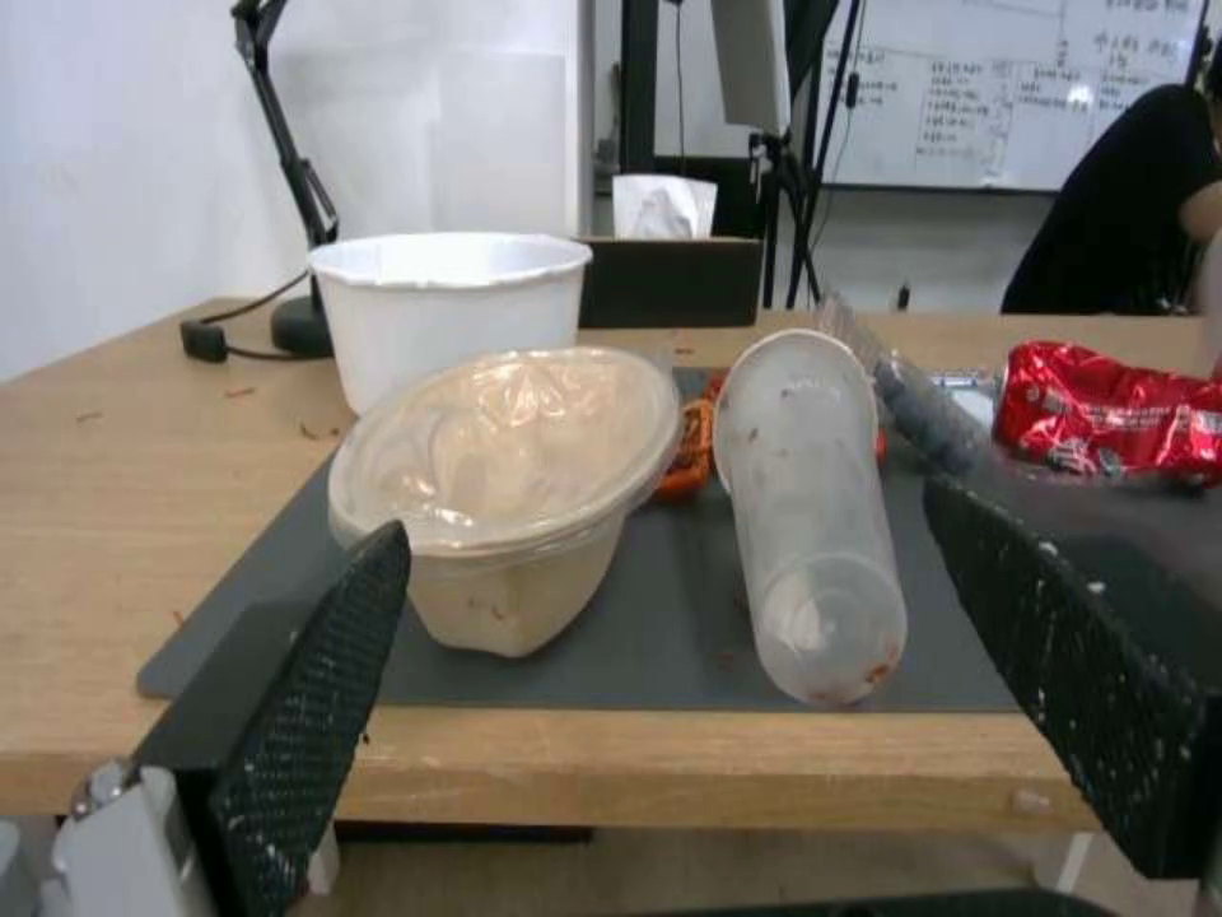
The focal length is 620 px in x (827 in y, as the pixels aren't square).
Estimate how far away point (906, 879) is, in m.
1.09
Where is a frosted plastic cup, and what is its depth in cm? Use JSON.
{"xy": [796, 431], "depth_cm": 27.8}
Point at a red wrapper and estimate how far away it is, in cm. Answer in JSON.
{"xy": [1080, 412], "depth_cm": 42.6}
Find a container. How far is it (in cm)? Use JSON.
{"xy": [421, 303], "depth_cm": 40.8}
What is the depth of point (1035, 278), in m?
1.76
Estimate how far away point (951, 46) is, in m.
2.31
